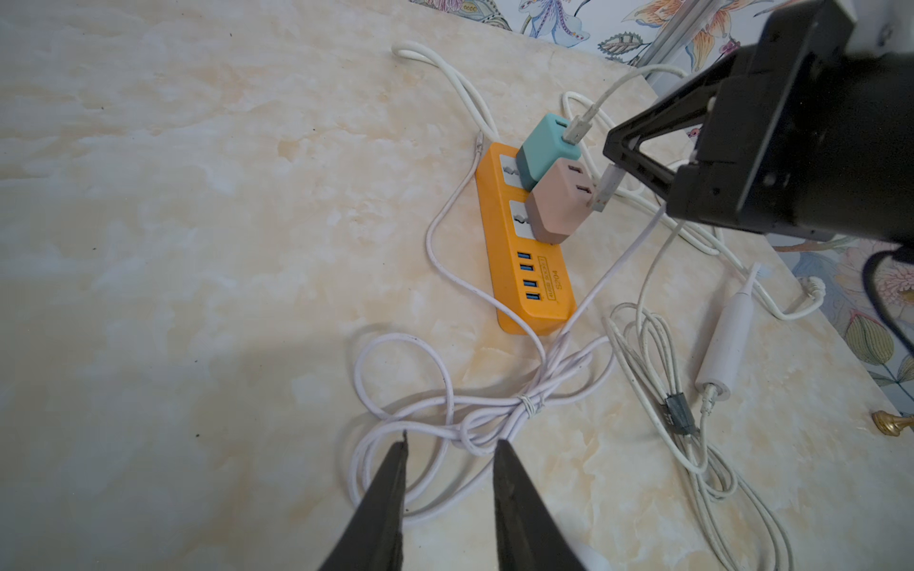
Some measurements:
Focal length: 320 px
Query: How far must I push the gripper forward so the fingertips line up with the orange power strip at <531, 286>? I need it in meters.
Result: 0.134m
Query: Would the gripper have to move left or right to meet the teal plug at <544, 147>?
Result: right
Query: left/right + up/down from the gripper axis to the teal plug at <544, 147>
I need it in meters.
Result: right 0.069m and up 0.061m
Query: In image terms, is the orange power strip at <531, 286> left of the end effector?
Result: no
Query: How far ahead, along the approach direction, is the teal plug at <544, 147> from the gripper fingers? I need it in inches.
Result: 7.7in
